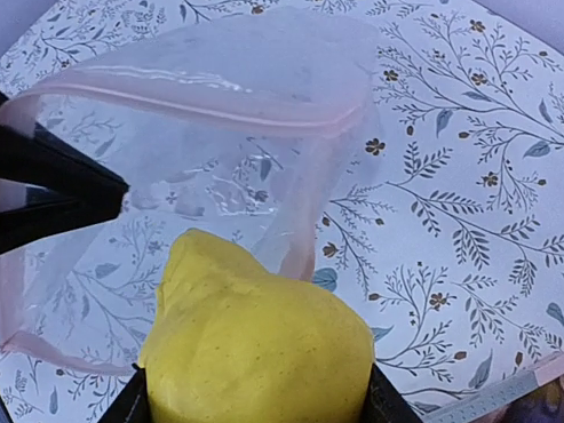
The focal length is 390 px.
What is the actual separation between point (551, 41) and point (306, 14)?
288 millimetres

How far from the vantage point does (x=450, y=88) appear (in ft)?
1.108

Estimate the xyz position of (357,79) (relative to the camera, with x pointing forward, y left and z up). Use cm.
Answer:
(35.8, -7.4, 12.7)

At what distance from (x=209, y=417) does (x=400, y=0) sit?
446mm

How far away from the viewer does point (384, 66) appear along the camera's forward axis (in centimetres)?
35.9

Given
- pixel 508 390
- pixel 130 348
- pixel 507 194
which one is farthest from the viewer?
pixel 130 348

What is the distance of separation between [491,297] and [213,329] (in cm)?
26.7

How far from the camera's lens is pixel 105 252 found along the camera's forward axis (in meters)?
0.356

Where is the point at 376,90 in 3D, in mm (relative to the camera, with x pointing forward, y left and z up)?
(352, -92, 114)

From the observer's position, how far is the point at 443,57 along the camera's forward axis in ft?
1.147

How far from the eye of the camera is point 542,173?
0.294 meters

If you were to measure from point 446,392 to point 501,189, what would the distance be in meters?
0.171

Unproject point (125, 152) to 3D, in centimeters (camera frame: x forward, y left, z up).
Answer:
(38.9, 16.7, 6.2)

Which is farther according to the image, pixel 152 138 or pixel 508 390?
pixel 152 138

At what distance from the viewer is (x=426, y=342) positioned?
0.275 m

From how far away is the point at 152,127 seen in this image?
1.285ft

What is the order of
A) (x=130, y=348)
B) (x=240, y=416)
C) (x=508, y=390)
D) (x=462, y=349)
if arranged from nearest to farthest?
(x=240, y=416) < (x=508, y=390) < (x=462, y=349) < (x=130, y=348)

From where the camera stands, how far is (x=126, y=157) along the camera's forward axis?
15.21 inches

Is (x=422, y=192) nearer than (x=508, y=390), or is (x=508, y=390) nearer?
(x=508, y=390)

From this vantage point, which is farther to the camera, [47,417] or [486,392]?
[47,417]

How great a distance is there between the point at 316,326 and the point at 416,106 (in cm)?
30.6

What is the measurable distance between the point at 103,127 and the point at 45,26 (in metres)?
0.317

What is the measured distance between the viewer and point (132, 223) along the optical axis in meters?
0.360
